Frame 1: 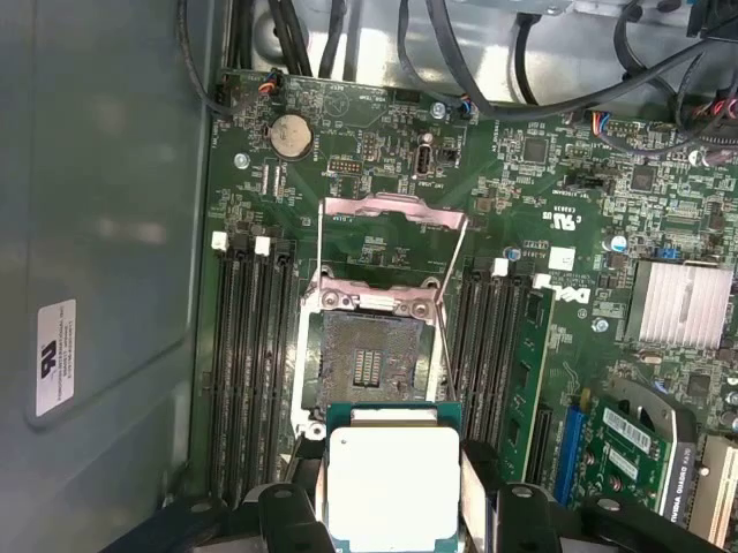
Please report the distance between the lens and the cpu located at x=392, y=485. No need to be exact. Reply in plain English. I'd estimate 147 millimetres.
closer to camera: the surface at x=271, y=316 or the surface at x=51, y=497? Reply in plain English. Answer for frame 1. The surface at x=51, y=497, by the look of it.
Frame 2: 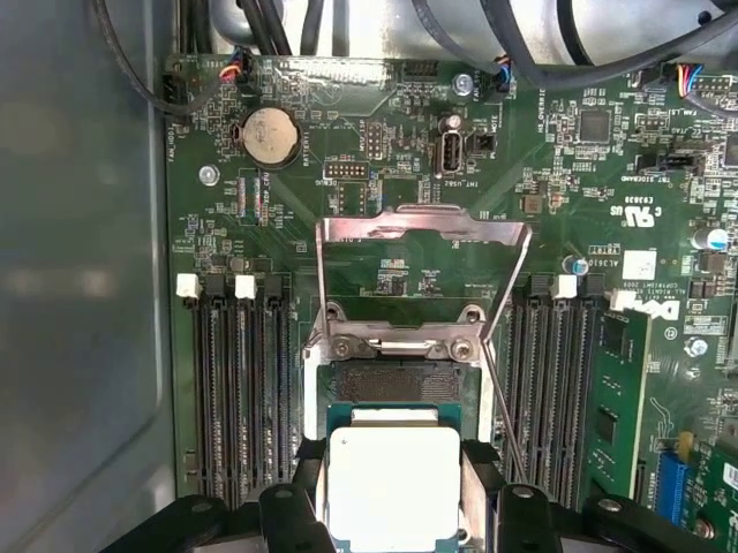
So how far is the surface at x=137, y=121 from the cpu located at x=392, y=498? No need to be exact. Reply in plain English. Roughly 153 millimetres in a straight line.
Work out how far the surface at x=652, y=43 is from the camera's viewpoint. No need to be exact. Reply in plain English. Roughly 184 millimetres.
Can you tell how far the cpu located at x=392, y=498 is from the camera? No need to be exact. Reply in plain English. Looks like 149 millimetres.
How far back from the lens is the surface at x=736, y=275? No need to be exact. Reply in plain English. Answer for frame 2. That's 183 millimetres.
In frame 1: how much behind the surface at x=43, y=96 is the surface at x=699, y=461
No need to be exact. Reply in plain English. Close to 148 millimetres.
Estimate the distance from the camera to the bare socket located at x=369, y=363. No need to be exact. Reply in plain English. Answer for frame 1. 240 millimetres or so.
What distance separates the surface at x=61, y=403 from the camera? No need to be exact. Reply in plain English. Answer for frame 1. Around 132 millimetres.
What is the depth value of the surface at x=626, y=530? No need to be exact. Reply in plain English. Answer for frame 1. The camera is 98 millimetres from the surface at x=626, y=530.
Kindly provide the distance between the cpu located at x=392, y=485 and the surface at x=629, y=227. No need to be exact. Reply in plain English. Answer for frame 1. Approximately 184 millimetres.
